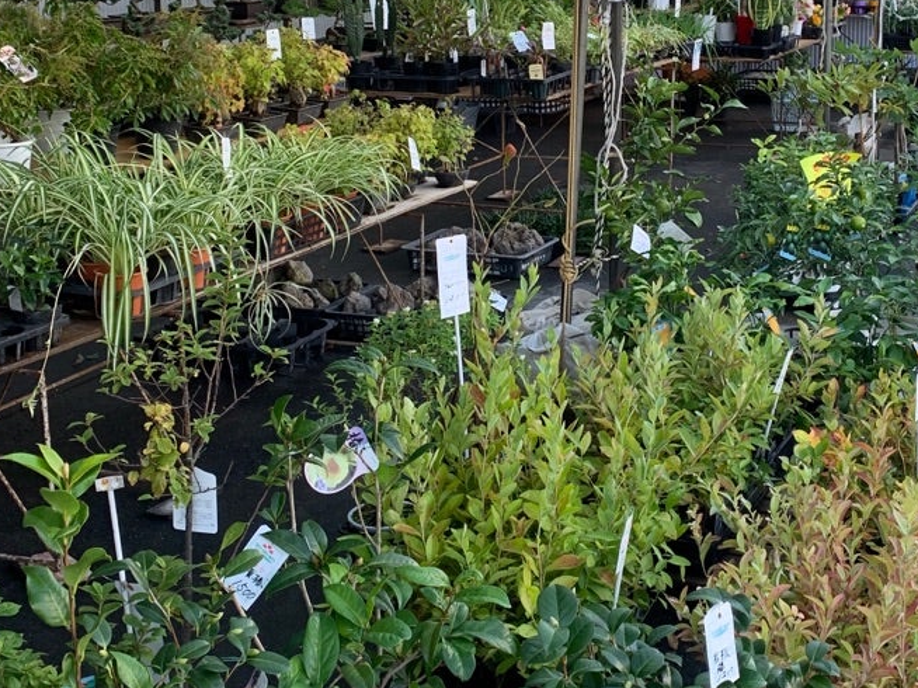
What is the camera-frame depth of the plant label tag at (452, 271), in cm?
288.3
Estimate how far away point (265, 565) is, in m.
1.732
